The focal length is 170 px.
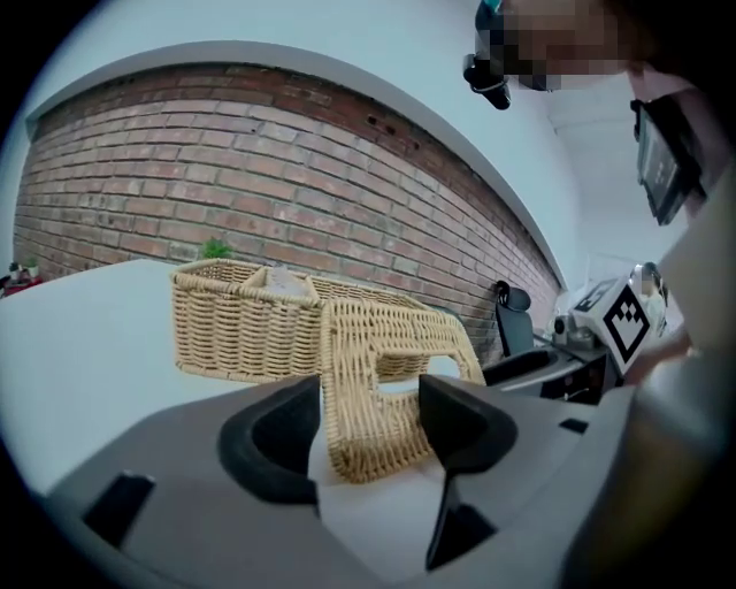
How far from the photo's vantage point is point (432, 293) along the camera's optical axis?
2.383 feet

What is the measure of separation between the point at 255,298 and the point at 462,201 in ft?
2.806

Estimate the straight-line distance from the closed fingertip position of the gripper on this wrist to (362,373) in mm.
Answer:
13

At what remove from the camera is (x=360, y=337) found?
0.128 m

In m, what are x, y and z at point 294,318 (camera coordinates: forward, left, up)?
(0.132, 0.059, -0.020)

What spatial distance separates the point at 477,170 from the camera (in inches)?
23.48

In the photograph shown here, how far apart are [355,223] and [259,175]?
0.323 meters

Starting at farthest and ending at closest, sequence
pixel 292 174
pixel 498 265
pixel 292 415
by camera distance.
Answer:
pixel 498 265, pixel 292 174, pixel 292 415

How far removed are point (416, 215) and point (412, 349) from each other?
58.7 centimetres

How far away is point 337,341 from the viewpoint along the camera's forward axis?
0.396 ft

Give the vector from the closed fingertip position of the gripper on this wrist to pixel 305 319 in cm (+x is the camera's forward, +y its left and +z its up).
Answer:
(2.4, 5.9, 3.2)

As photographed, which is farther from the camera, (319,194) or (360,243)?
(360,243)

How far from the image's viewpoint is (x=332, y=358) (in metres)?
0.113

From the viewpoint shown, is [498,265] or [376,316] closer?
[376,316]

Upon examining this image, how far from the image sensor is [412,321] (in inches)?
6.33

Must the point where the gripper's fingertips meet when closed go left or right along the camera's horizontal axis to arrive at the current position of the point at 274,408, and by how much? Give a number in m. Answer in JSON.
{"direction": "left", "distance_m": 0.043}

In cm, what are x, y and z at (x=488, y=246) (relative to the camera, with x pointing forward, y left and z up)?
(80.8, -64.1, 24.8)

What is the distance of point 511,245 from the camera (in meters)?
0.903

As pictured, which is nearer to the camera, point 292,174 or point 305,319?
point 305,319

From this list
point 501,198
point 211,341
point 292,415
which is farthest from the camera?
point 501,198

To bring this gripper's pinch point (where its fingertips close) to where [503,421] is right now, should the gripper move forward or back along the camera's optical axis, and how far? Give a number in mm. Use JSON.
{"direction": "back", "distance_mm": 75}

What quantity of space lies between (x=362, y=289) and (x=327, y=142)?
0.493 m

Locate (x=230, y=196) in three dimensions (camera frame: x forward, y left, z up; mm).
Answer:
(370, 385, 270)

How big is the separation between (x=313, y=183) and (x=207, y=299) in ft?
1.566

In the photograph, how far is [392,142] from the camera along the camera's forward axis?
49.5 cm

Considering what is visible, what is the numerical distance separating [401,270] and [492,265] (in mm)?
627

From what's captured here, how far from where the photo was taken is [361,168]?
0.488 m
